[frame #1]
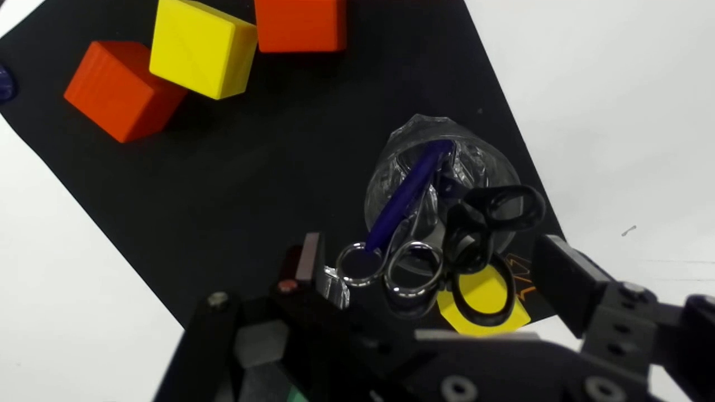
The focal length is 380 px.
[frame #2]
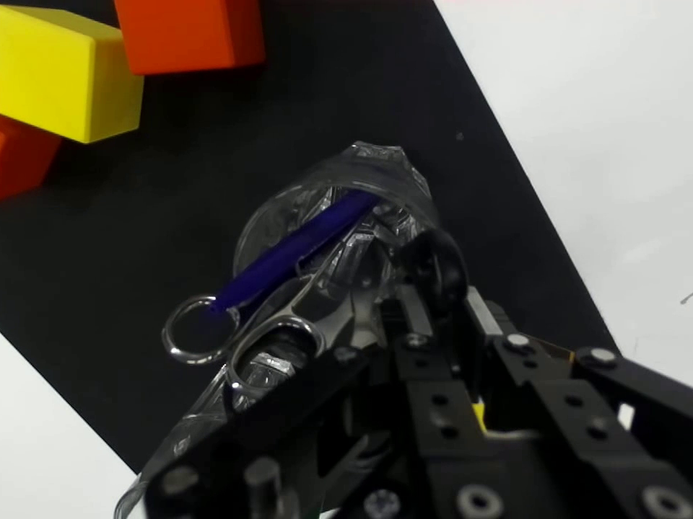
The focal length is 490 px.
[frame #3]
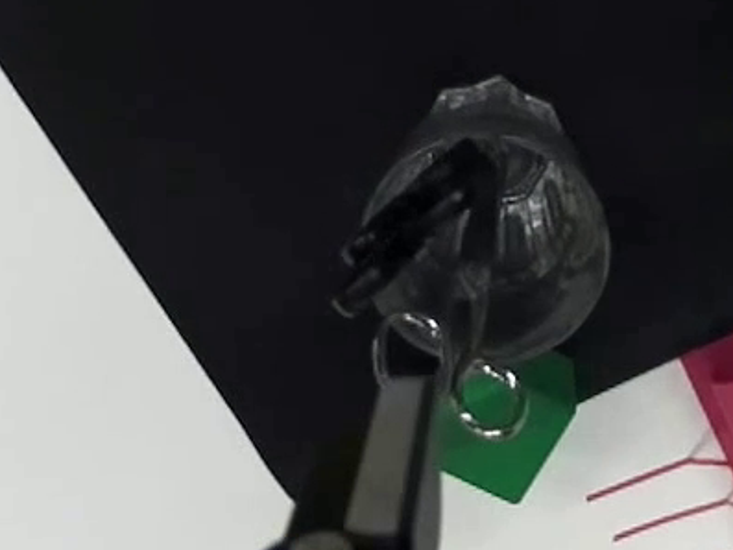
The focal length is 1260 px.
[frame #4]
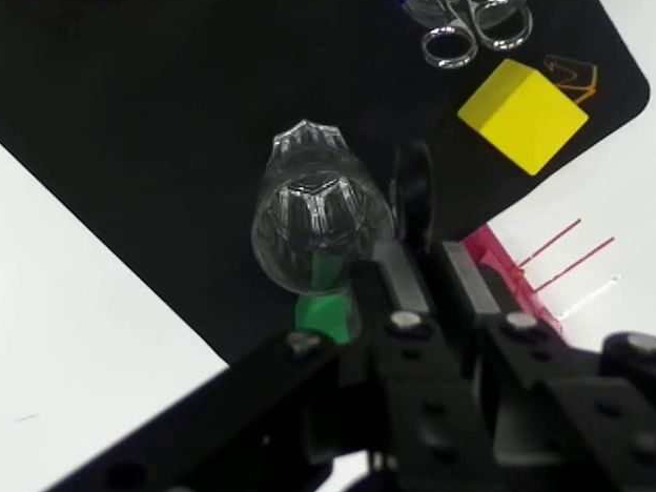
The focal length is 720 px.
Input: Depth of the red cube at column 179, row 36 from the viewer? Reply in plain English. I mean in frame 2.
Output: Maybe 21.2 centimeters.
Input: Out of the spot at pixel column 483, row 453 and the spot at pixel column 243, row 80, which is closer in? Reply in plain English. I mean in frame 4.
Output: Pretty sure it's the spot at pixel column 483, row 453.
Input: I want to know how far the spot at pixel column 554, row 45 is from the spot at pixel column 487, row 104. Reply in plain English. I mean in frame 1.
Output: It's about 5.7 centimeters.
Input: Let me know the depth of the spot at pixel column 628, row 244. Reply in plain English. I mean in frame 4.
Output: Close to 56.0 centimeters.
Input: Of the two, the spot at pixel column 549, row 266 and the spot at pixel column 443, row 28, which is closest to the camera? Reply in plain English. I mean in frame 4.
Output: Pretty sure it's the spot at pixel column 443, row 28.
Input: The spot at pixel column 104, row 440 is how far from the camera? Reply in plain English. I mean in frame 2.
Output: 39.7 centimeters.
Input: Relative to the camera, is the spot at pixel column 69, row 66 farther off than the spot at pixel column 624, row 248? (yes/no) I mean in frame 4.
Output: No
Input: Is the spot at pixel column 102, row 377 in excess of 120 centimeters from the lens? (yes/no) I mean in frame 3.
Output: No
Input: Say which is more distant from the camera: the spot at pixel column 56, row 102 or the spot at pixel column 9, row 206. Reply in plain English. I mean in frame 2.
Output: The spot at pixel column 9, row 206, by depth.
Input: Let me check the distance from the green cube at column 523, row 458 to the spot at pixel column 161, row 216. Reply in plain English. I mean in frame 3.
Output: 17.8 centimeters or so.
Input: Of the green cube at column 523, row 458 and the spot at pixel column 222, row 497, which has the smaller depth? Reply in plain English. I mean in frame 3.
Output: Going with the green cube at column 523, row 458.
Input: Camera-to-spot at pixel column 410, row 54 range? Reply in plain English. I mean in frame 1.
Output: Around 27.8 centimeters.
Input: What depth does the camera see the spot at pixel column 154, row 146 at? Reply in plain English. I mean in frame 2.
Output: The camera is 28.8 centimeters from the spot at pixel column 154, row 146.
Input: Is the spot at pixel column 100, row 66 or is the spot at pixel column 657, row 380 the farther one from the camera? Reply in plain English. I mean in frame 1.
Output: The spot at pixel column 657, row 380, I'd say.
